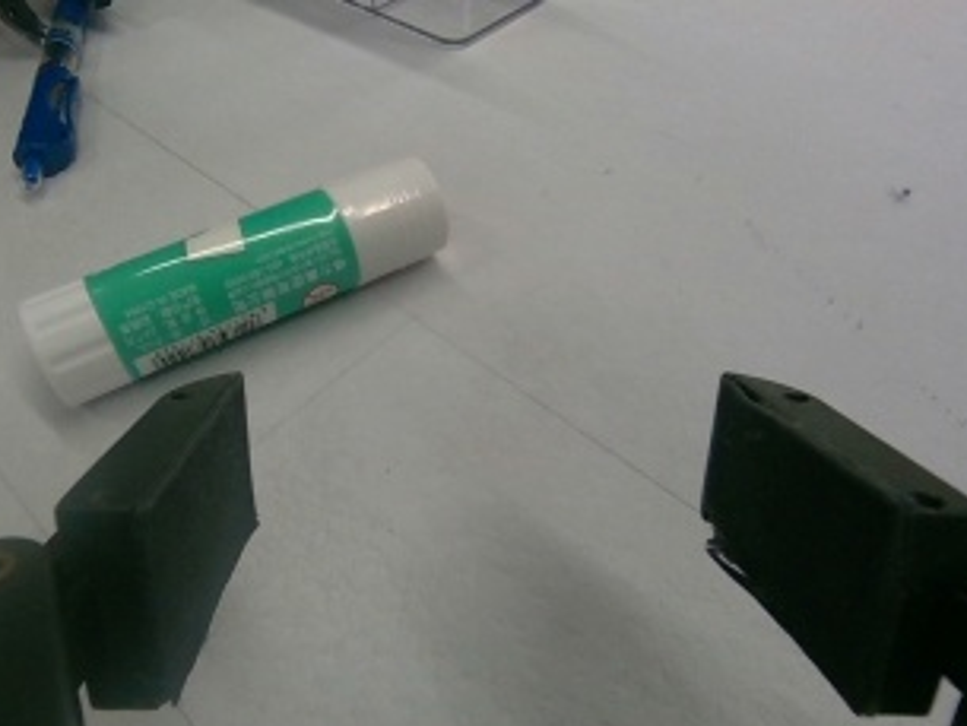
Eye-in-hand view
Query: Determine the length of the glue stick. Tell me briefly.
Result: It measures roughly 10 centimeters.
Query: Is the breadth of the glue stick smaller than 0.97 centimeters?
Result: no
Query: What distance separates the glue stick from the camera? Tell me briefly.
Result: It's about 15 centimeters away.
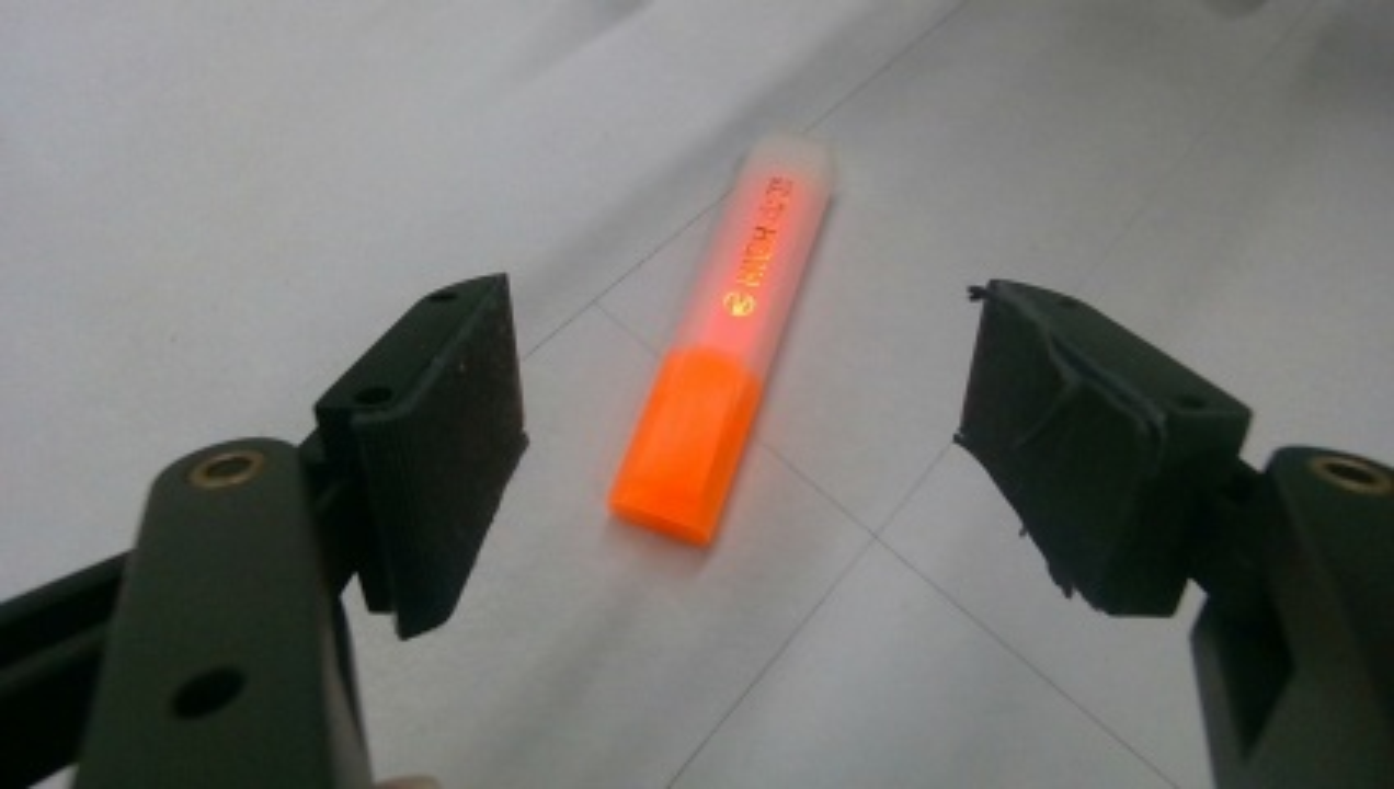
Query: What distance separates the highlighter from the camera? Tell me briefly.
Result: It's about 17 centimeters away.
